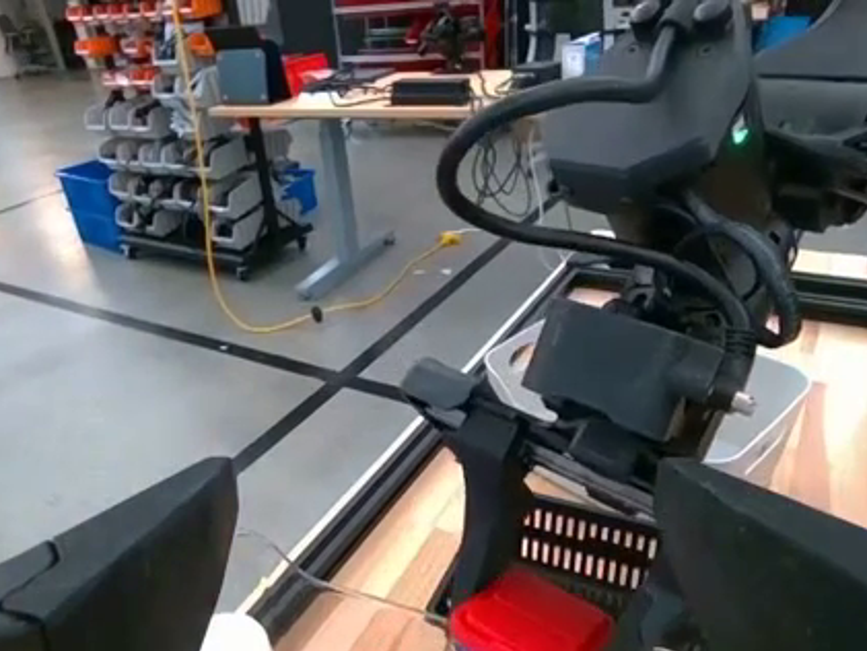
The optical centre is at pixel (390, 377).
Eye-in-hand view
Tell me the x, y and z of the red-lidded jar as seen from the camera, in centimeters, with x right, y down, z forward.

(5.0, 9.2, 24.0)

